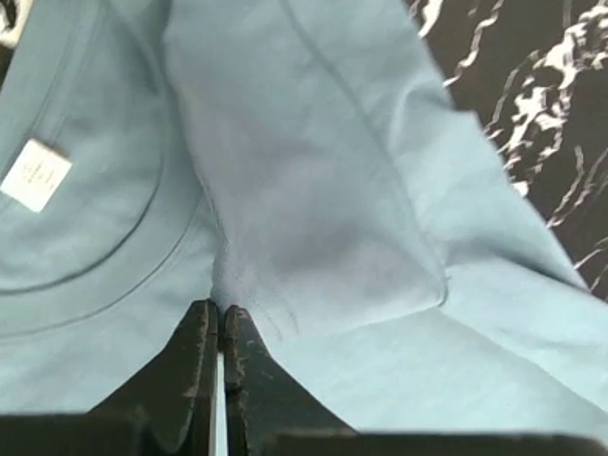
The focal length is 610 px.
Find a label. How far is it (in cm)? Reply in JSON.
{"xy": [39, 170], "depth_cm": 26.8}
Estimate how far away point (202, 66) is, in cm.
26.4
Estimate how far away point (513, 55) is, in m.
0.345
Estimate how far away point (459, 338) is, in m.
0.394
